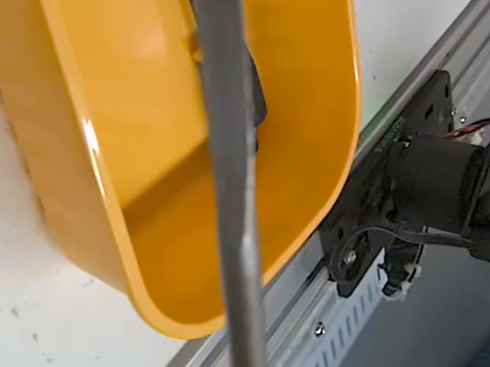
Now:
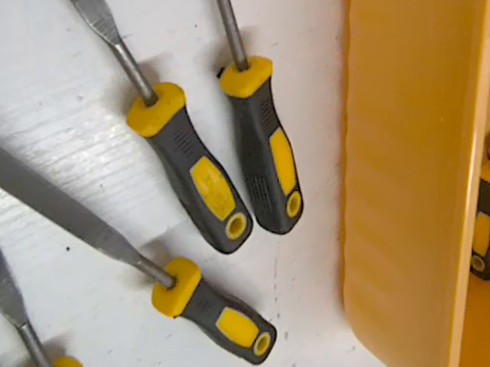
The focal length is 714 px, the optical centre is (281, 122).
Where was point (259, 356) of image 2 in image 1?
out of view
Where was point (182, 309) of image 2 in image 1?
out of view
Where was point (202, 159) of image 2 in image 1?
out of view
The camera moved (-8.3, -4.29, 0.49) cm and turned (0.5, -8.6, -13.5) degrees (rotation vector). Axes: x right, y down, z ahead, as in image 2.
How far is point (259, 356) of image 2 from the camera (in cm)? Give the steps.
In image 1: out of view, so can't triangulate
Depth ≈ 25.5 cm
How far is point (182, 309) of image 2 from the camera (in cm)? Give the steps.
In image 1: out of view, so can't triangulate
Depth ≈ 22.1 cm
